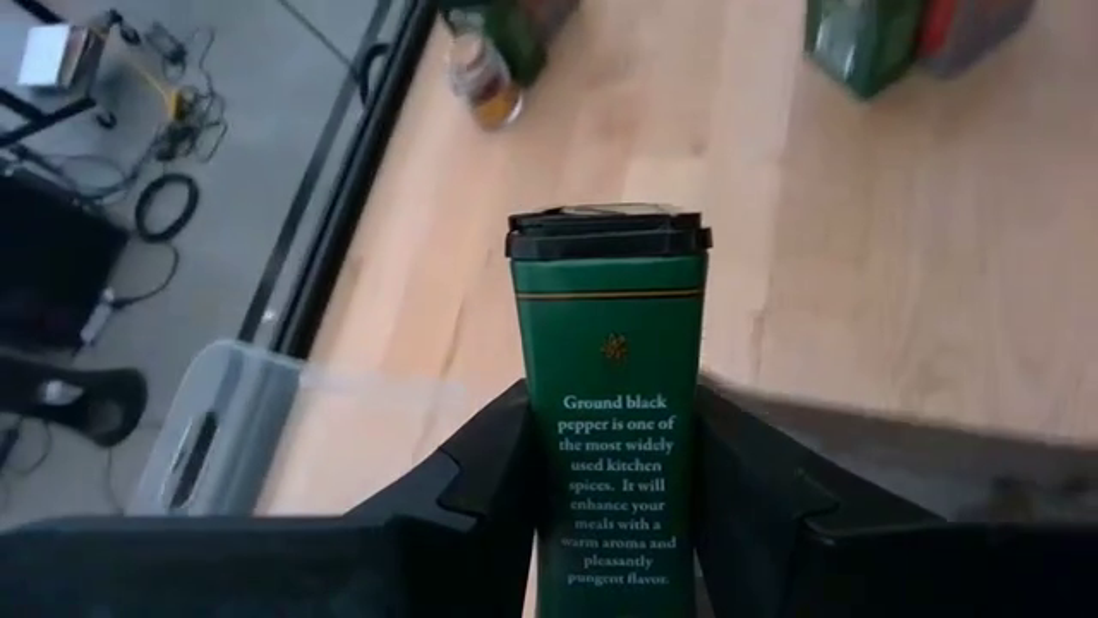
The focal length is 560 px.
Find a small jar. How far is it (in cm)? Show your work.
Position in the image: (482, 83)
Edges: (455, 40), (508, 120)
Apparent size = √((508 − 455)² + (120 − 40)²) = 96 px
True size ≈ 6.3 cm
Depth = focal length × true size ÷ apparent size = 560 × 6.3 ÷ 96 = 36.8 cm
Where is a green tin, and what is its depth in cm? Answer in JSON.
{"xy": [608, 260], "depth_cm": 8.0}
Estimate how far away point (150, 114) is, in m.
2.312
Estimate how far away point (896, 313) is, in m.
0.273
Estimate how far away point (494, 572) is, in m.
0.062
